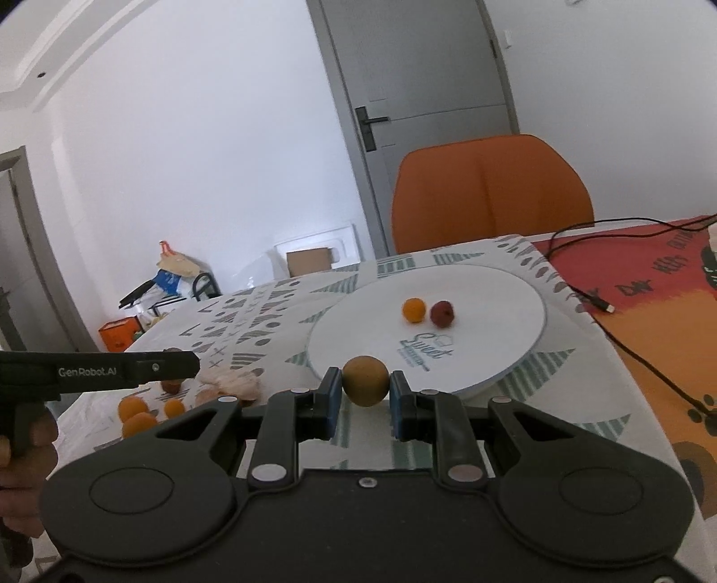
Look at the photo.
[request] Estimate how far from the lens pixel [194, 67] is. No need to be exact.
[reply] 139 centimetres
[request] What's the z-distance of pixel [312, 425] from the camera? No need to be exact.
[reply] 9 centimetres
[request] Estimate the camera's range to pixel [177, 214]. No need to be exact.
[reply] 178 centimetres
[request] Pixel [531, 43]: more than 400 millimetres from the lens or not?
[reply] yes
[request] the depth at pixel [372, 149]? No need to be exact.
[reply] 157 centimetres
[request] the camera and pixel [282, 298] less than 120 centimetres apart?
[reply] yes
